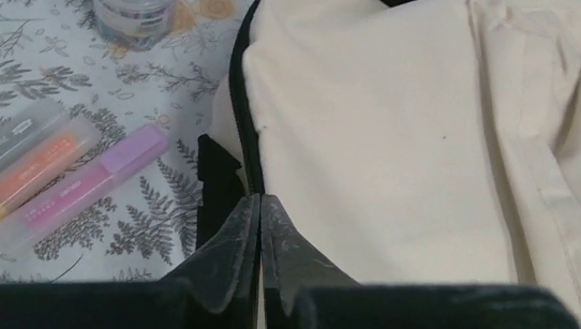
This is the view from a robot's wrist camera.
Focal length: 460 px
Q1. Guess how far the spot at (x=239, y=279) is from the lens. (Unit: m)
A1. ~0.081m.

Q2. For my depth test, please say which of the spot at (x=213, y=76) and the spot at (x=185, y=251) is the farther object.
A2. The spot at (x=213, y=76).

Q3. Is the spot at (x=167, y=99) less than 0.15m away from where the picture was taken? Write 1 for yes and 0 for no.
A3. 0

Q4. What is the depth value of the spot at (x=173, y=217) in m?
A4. ~0.300m.

